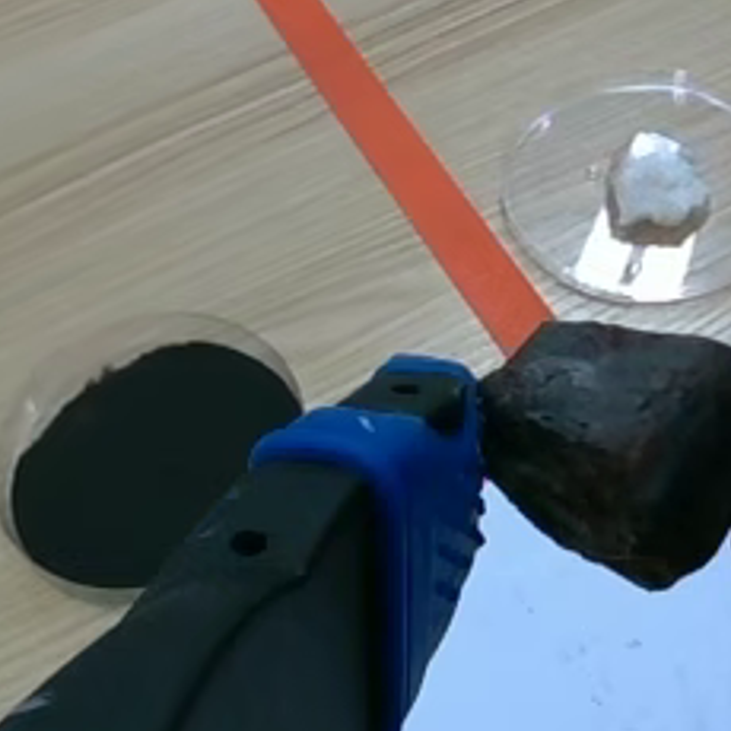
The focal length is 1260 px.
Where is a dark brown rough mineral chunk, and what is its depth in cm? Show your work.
Location: (611, 427)
Endpoints: (594, 560), (627, 330)
Apparent span = √((627 - 594)² + (560 - 330)²) = 232 px
Physical span ≈ 2.5 cm
Depth = focal length × physical span / apparent span = 1260 × 2.5 / 232 = 13.6 cm
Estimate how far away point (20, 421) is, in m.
0.363
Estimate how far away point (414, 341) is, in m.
0.373
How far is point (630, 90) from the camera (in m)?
0.421
